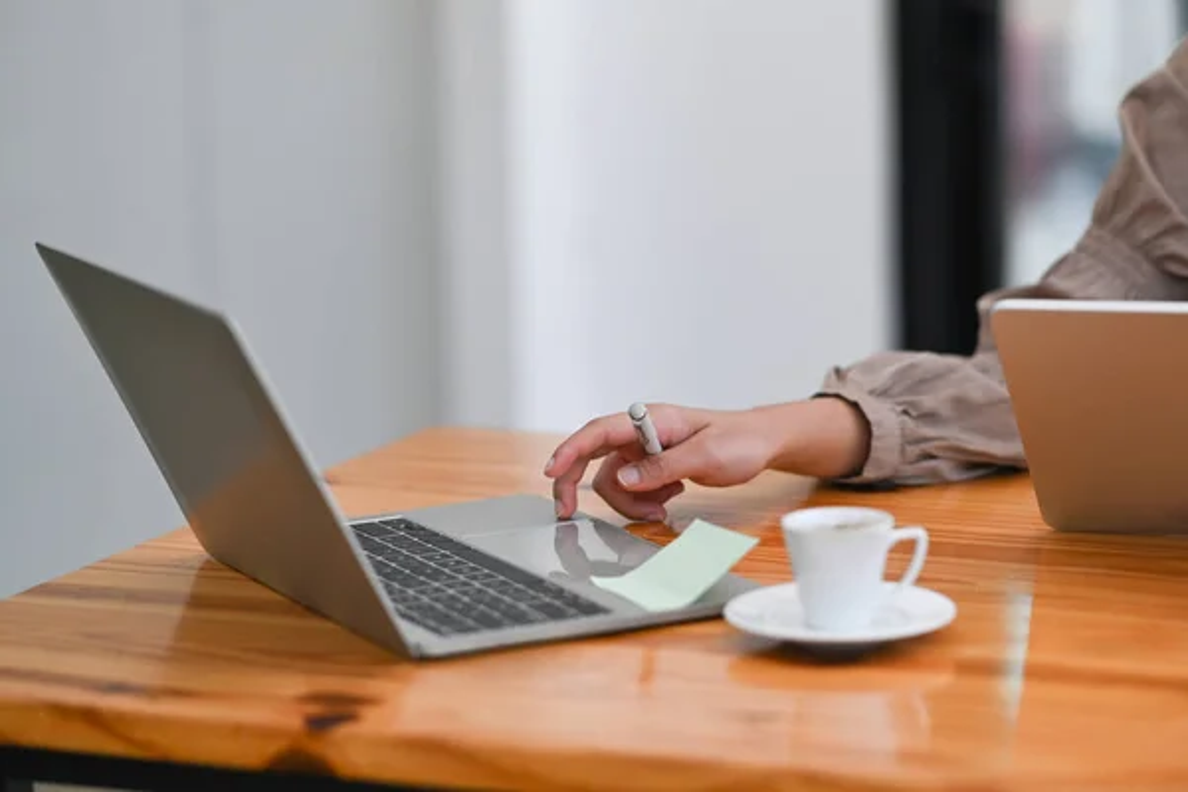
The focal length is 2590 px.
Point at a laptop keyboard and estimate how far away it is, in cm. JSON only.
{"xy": [460, 583], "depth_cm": 138.0}
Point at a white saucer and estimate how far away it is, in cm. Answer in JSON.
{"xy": [882, 630], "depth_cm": 124.8}
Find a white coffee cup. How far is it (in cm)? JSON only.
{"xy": [846, 563], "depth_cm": 123.8}
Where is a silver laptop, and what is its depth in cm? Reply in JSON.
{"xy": [305, 525], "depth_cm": 126.7}
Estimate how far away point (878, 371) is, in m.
1.789
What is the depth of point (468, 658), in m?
1.260
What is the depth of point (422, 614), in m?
1.318
